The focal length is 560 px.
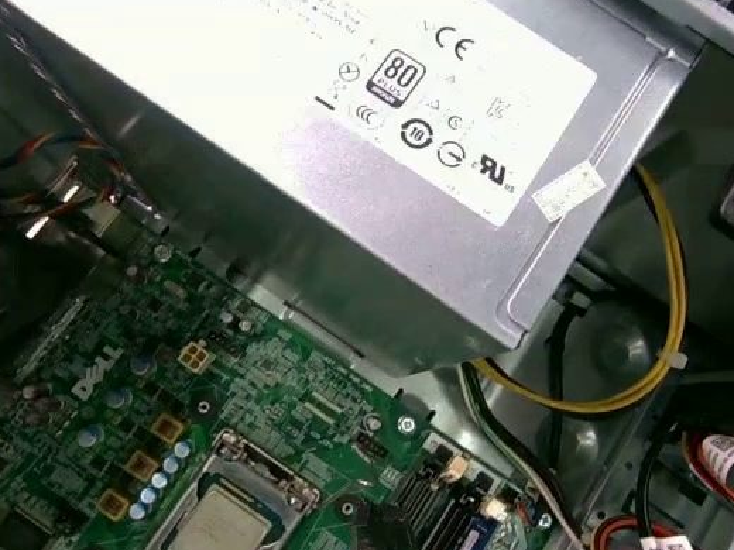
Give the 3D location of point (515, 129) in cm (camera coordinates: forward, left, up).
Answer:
(12.0, -3.1, 3.1)

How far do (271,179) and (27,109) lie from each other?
0.113 m

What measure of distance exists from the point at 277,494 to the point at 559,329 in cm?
15.1

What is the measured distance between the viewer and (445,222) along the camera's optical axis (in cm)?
11.4

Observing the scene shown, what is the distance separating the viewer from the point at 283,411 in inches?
9.41

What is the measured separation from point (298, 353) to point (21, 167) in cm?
12.7

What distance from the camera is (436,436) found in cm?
24.4

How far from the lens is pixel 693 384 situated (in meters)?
0.249

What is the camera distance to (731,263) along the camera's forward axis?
0.706 ft

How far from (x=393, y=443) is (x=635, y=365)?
0.416 ft

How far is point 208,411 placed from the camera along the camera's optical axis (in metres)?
0.236

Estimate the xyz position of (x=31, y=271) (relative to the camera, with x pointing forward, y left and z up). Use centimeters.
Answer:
(17.3, 10.7, 0.1)

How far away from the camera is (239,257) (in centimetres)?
22.8

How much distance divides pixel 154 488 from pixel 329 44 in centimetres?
18.8

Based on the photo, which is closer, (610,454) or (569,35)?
(569,35)

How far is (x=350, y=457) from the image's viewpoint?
0.238 metres

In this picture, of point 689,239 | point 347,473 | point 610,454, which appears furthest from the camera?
point 610,454

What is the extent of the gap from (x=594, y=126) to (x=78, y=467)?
22.8 cm

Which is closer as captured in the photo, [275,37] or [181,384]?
[275,37]

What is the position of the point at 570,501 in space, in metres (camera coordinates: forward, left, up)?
(0.253, -0.094, -0.104)

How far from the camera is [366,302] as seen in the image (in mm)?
154

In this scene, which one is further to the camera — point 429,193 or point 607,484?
point 607,484

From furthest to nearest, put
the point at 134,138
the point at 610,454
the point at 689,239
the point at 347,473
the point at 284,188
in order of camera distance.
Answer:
1. the point at 610,454
2. the point at 347,473
3. the point at 689,239
4. the point at 134,138
5. the point at 284,188
